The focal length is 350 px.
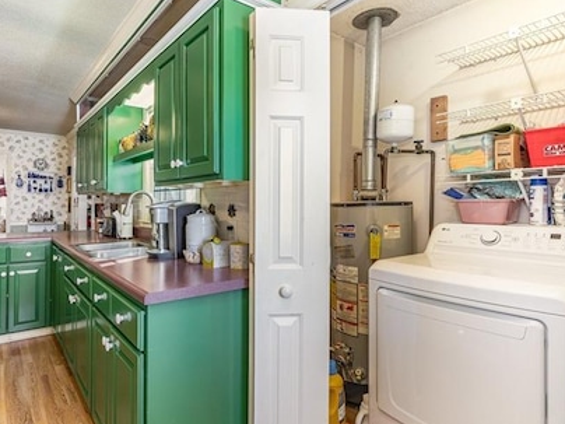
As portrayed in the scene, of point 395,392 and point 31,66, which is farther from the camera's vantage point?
point 31,66

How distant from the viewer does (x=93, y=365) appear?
1760mm

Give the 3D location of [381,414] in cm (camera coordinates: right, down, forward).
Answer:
(42, 91, 169)

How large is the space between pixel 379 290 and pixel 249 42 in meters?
1.24

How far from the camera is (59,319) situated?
8.70 ft

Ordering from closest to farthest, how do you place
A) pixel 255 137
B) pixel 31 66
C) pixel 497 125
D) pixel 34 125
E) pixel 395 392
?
pixel 255 137 → pixel 395 392 → pixel 497 125 → pixel 31 66 → pixel 34 125

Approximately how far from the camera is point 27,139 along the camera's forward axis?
5142 millimetres

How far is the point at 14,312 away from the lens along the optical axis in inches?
113

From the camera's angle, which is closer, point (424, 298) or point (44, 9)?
point (424, 298)

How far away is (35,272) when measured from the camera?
296 centimetres

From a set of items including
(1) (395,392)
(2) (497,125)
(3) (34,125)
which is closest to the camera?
(1) (395,392)

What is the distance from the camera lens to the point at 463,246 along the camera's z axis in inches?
72.2

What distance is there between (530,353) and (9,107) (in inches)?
206

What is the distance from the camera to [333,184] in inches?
100

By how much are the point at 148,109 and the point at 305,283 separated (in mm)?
2373

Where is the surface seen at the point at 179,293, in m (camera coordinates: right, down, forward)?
(-0.39, 0.30, 1.25)

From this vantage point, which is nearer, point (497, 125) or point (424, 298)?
point (424, 298)

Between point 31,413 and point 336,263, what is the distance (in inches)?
79.0

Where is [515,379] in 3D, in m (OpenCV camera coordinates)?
(0.75, 0.55, 1.31)

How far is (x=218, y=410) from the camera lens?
1.40m

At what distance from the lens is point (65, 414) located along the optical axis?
1.92 meters

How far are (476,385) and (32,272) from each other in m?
3.37

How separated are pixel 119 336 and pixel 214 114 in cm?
102
